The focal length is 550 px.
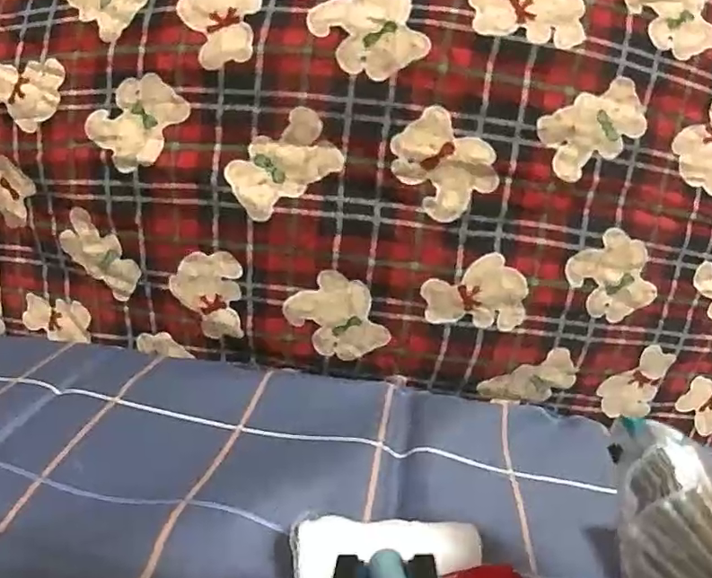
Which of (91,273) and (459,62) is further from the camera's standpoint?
(91,273)

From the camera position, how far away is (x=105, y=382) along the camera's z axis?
362 mm

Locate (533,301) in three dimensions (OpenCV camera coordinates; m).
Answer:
(0.127, 0.005, 0.382)

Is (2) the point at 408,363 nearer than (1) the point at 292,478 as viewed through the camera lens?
No

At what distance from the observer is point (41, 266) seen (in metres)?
0.417

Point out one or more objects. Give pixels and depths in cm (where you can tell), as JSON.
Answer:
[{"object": "blue checked sheet", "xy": [42, 556], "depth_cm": 19.6}, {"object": "white gauze roll", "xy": [446, 549]}]

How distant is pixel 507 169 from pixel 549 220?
0.047 m

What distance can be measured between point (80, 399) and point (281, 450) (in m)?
0.149

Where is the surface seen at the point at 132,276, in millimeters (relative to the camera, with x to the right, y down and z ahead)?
(-173, -17, 405)

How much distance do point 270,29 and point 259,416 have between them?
0.257 metres

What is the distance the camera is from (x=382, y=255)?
0.376 m

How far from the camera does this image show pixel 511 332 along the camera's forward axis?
392 millimetres

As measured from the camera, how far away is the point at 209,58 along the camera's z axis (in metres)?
0.336

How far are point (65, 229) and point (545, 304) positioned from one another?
371 mm

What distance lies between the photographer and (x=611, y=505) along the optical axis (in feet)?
0.993

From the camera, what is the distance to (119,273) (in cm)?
40.4

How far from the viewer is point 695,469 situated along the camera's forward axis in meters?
0.129

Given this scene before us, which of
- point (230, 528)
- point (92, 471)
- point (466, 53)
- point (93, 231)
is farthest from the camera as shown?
point (93, 231)
